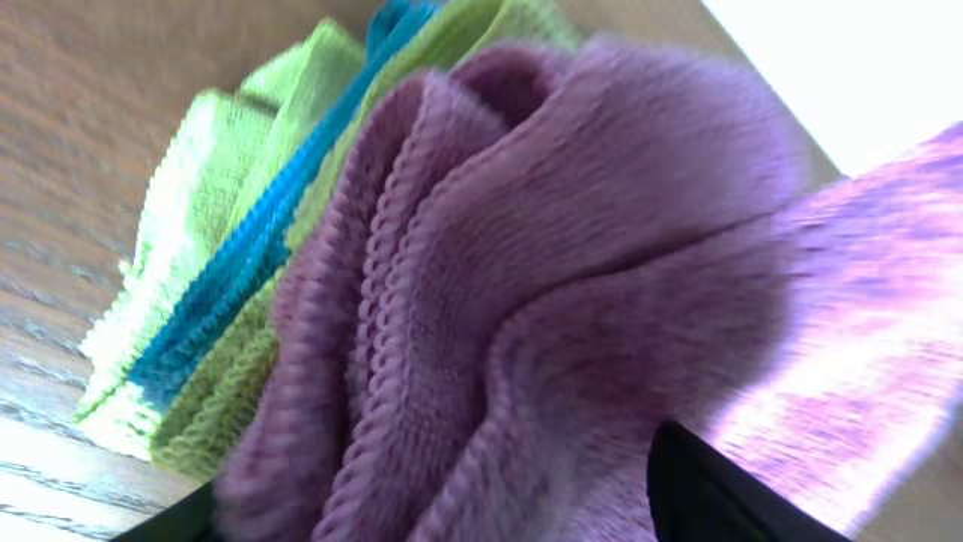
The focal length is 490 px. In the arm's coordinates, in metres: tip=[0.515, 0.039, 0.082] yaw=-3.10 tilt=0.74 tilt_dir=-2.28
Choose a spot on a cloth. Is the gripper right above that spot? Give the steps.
Cloth: pixel (574, 279)
Where the gripper would land: (346, 378)
Error right in the picture ≈ 0.006 m
Error up in the picture ≈ 0.032 m
Picture right, in the arm's axes = (cos(yaw), sin(yaw)) = (cos(-3.10), sin(-3.10)) = (-0.999, -0.042)
Picture up, in the arm's axes = (-sin(yaw), cos(yaw)) = (0.042, -0.999)
Move = error right × picture right + error up × picture up = 0.006 × (-0.999, -0.042) + 0.032 × (0.042, -0.999) = (-0.005, -0.032) m
Target = tip + move = (0.515, 0.039) + (-0.005, -0.032) = (0.510, 0.007) m
Distance to move = √((-0.005)² + (-0.032)²) = 0.032 m
Lined up (within 0.02 m)? 0.032 ≥ 0.02, so no
